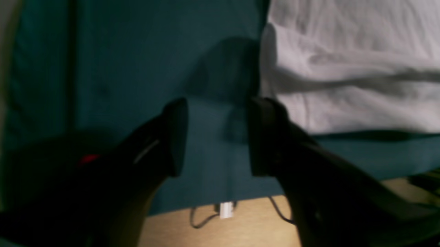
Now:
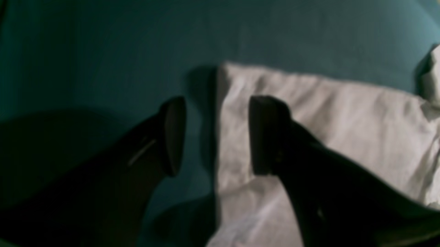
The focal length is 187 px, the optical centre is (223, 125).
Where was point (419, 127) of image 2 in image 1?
out of view
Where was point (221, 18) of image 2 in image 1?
out of view
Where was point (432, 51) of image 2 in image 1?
out of view
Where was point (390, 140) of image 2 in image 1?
out of view
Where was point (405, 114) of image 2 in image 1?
out of view
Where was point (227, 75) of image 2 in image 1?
out of view
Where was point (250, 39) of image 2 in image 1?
out of view
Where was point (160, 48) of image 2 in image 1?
out of view
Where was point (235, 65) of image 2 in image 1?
out of view
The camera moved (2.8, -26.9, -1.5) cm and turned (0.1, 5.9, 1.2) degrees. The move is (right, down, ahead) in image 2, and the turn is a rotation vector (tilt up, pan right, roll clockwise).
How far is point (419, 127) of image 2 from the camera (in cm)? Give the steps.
Match in image 1: out of view, so can't triangulate
Depth by eye: about 31.8 cm
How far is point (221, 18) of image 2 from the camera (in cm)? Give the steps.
Match in image 1: out of view, so can't triangulate
Depth by eye: about 15.1 cm
